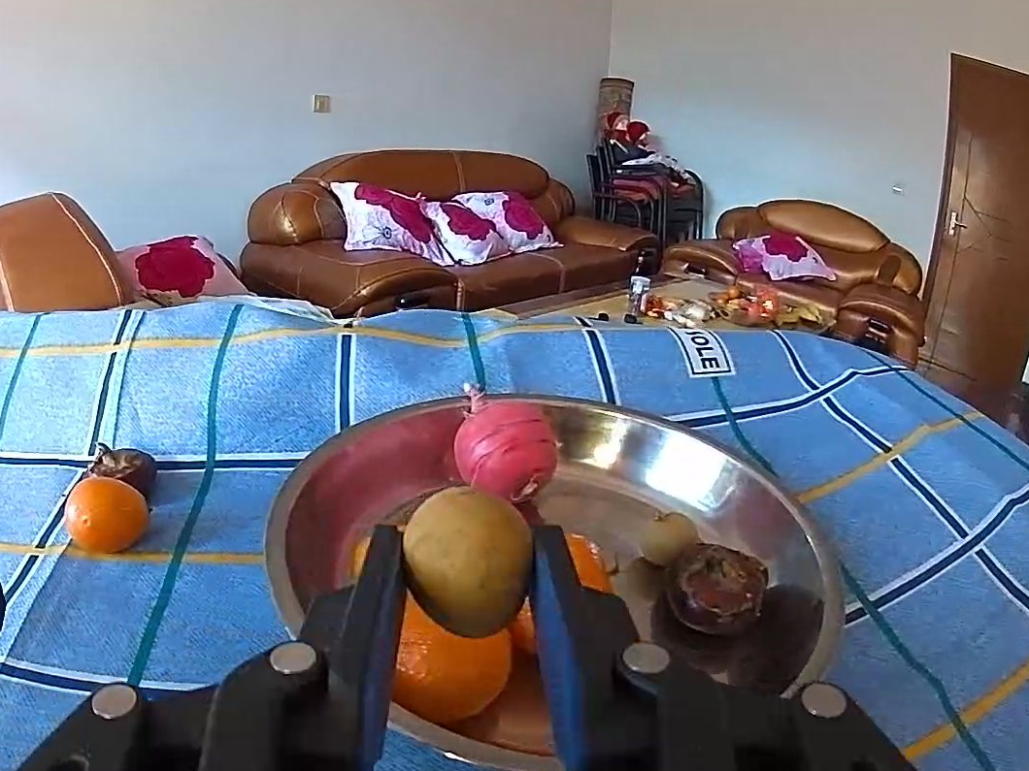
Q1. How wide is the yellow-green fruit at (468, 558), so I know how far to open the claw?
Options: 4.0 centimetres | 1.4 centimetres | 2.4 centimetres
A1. 2.4 centimetres

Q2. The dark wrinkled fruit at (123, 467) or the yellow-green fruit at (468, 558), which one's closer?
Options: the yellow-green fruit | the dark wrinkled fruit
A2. the yellow-green fruit

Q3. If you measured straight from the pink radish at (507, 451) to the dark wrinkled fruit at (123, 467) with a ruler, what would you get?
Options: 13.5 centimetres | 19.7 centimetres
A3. 19.7 centimetres

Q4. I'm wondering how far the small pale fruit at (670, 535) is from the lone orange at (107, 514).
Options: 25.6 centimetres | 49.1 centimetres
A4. 25.6 centimetres

